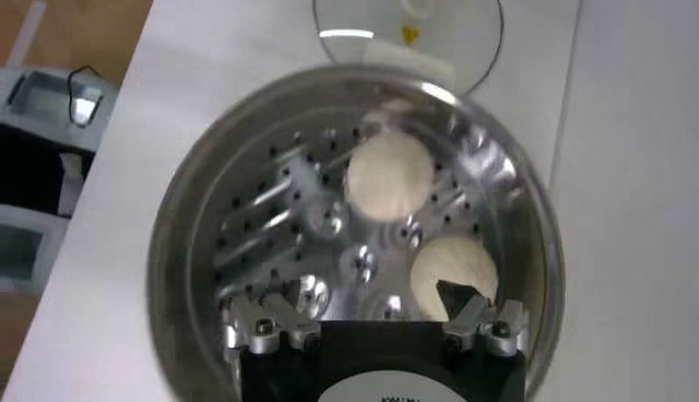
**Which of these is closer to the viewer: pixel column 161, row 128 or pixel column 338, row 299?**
pixel column 338, row 299

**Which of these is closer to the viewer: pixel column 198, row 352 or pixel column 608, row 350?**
pixel column 198, row 352

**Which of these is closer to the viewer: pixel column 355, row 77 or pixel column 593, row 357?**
pixel column 355, row 77

